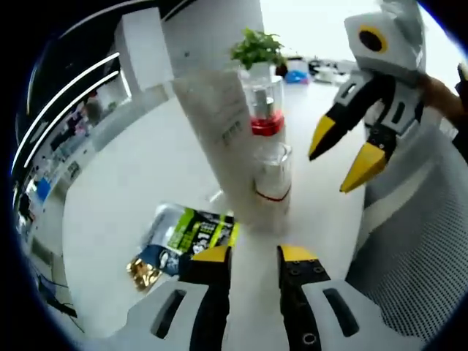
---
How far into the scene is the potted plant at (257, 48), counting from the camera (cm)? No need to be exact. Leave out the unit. 65
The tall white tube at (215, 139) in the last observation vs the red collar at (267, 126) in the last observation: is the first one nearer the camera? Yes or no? Yes
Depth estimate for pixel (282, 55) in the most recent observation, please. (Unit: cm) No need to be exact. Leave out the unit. 70
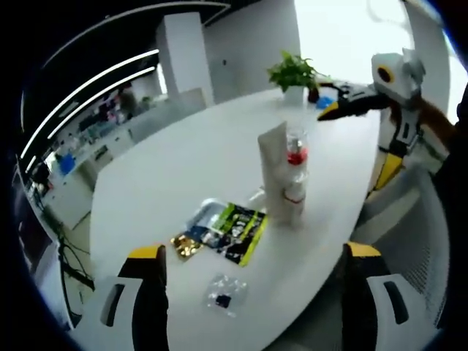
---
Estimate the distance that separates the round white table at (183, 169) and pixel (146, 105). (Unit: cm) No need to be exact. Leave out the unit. 339
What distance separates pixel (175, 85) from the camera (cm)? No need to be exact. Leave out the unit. 199
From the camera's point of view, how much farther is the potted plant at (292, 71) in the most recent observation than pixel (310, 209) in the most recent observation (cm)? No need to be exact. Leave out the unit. 49
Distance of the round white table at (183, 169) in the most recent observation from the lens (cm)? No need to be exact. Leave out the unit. 49
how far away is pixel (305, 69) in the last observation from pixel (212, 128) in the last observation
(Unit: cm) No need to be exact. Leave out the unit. 69
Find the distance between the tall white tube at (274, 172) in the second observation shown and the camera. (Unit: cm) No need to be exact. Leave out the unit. 20
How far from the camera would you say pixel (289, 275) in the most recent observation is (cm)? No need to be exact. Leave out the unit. 21
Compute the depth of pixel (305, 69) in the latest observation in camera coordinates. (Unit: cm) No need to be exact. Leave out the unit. 75
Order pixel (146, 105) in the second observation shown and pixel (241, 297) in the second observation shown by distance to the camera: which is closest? pixel (241, 297) in the second observation shown
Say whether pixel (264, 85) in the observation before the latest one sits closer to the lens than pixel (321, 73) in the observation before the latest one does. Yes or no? Yes
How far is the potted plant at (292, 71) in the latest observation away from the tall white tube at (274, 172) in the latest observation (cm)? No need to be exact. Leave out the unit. 93
